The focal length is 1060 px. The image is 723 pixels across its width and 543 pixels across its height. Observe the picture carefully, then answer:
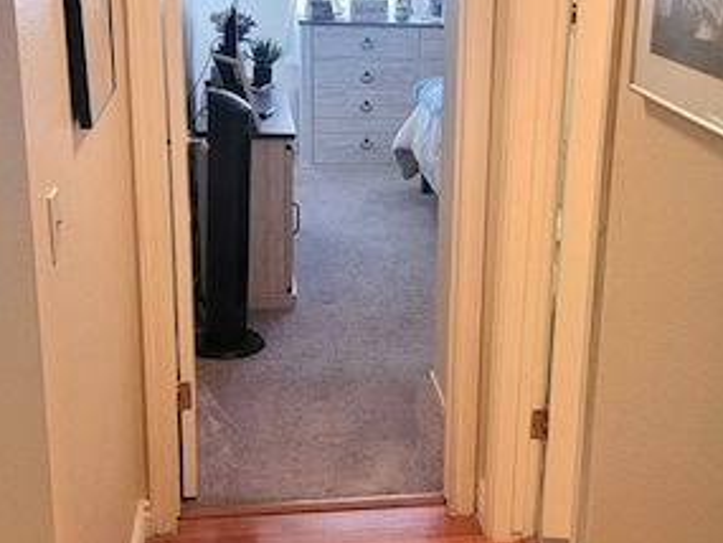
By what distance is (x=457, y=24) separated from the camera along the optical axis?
2551 millimetres

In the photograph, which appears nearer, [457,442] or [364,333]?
[457,442]

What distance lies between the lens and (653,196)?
1546mm

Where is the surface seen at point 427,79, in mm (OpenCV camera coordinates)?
(393, -1130, 6181)

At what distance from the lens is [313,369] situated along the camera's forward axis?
374 cm

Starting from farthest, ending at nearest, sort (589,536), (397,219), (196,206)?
(397,219)
(196,206)
(589,536)

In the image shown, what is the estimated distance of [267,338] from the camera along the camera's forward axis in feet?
13.1

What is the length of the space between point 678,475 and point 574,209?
110cm

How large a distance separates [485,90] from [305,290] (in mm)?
2116

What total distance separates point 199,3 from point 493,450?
467 centimetres

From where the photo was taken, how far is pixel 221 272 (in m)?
3.74

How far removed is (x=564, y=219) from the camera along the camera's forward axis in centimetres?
252

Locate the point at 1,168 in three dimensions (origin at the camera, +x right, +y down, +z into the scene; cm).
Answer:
(-48, -14, 145)

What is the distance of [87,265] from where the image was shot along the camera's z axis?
1.95 metres

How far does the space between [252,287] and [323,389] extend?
81cm

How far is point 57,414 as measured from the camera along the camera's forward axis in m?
1.65

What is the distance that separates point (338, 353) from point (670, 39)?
2.57 m

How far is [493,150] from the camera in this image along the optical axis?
255cm

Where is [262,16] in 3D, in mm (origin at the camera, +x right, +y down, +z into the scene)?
(-632, -1652, 6862)

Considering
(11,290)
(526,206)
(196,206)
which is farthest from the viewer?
(196,206)

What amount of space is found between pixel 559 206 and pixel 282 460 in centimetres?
118

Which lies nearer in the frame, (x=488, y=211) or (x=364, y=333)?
(x=488, y=211)

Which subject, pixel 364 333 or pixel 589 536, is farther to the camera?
pixel 364 333
